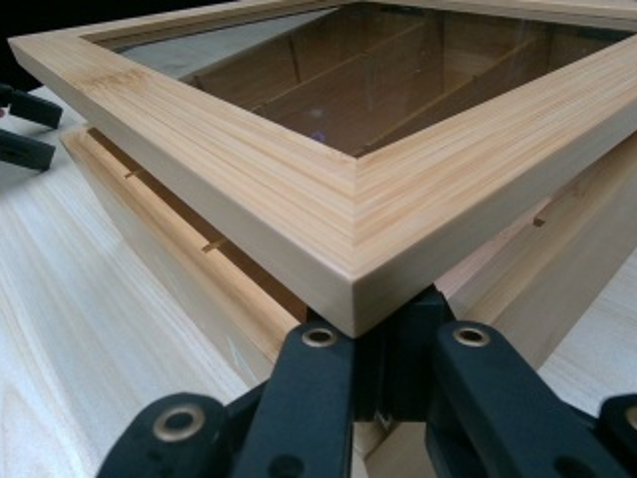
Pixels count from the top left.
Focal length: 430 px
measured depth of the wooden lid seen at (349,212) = 7.5 cm
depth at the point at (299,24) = 28.8 cm
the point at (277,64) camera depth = 28.3 cm
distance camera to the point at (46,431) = 18.9 cm
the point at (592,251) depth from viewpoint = 13.5 cm
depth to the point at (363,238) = 6.9 cm
